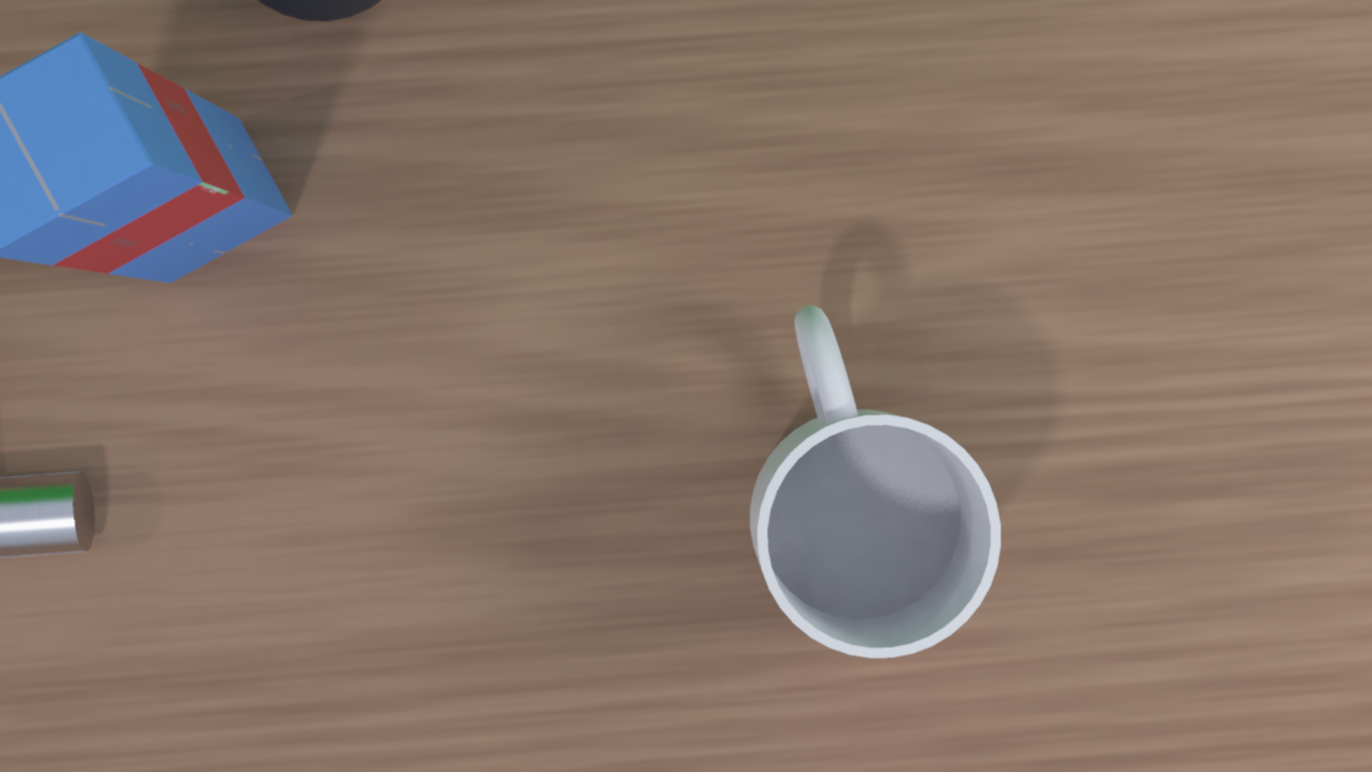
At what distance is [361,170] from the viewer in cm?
76.6

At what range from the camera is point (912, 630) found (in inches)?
27.99

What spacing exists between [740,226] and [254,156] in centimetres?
16.4

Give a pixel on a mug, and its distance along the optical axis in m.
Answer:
(870, 519), 0.764 m

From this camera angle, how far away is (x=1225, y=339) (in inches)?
30.20

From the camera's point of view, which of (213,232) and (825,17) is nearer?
(213,232)

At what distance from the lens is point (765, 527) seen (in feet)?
2.252

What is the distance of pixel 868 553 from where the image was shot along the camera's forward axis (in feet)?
2.506

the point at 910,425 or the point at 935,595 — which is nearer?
the point at 910,425

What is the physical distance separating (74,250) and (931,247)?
29.0 centimetres

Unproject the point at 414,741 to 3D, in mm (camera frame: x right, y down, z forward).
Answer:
(-92, 121, 769)

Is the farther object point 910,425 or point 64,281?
point 64,281

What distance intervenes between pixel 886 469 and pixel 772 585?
93mm

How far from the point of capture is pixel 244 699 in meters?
0.768

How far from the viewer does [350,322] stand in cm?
76.7

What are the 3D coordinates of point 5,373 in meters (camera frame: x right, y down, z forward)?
(-0.231, -0.004, 0.767)

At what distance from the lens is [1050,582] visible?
30.23 inches

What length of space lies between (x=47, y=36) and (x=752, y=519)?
0.946ft
